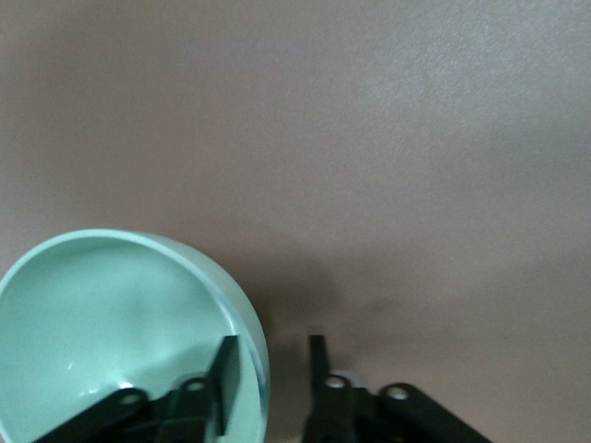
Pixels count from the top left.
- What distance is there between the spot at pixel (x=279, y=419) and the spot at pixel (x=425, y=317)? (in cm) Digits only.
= 9.8
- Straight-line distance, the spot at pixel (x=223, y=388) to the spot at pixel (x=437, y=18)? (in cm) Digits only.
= 18.0
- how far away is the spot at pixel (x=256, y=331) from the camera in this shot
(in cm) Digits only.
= 15.4
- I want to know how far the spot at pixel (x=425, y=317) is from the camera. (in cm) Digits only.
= 17.8
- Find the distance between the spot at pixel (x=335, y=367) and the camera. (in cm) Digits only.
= 18.9
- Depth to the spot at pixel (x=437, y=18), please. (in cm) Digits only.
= 16.2
